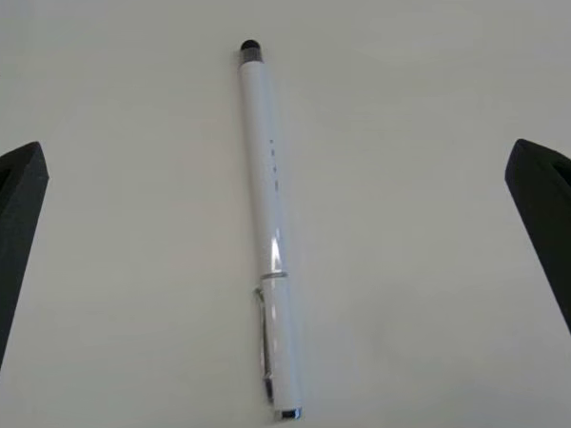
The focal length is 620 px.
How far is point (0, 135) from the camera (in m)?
0.23
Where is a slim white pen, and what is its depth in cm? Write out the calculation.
Pixel: (252, 71)
Opposite edges: (249, 40), (284, 420)
Apparent size = sqrt((284 - 249)**2 + (420 - 40)**2) = 382 px
Actual size ~ 14.5 cm
Depth = focal length * actual size / apparent size = 620 * 14.5 / 382 = 23.5 cm
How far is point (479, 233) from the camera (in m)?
0.24
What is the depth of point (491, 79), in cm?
25.7
